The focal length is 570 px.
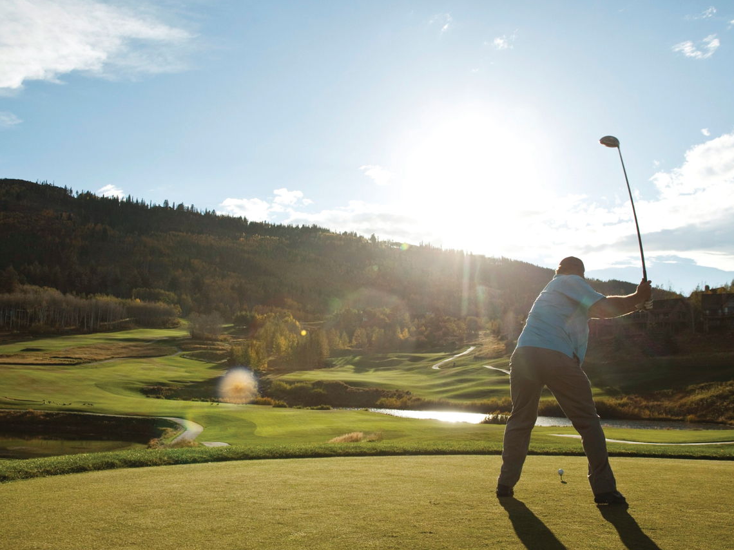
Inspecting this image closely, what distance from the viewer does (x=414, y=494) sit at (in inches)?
270

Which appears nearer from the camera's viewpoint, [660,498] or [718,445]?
[660,498]

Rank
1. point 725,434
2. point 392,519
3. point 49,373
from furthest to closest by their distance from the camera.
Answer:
point 49,373
point 725,434
point 392,519

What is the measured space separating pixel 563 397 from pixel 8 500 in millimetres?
6806

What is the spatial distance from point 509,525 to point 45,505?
508 cm

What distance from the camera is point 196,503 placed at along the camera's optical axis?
6.45m

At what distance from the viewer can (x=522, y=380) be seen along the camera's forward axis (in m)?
7.13

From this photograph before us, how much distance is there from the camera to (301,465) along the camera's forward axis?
34.4 ft

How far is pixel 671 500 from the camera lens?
6.49 metres

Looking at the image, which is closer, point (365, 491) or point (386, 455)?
point (365, 491)

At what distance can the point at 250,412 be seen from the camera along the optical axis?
4248 centimetres

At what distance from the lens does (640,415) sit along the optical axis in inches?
2218

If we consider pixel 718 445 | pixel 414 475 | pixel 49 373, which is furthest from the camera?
pixel 49 373

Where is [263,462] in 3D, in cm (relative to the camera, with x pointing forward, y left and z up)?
(1124, 205, -372)

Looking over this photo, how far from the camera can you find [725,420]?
50.5 metres

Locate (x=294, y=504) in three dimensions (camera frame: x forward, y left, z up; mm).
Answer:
(6366, 807, -2575)

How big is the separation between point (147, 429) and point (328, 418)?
12.4m

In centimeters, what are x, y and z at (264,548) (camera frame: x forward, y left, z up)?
(469, 85, -226)

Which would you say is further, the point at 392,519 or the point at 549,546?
the point at 392,519

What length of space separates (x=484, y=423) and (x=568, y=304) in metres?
35.3

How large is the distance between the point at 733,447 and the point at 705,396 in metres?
44.8

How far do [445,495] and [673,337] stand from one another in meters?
84.5

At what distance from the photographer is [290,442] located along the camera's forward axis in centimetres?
2622
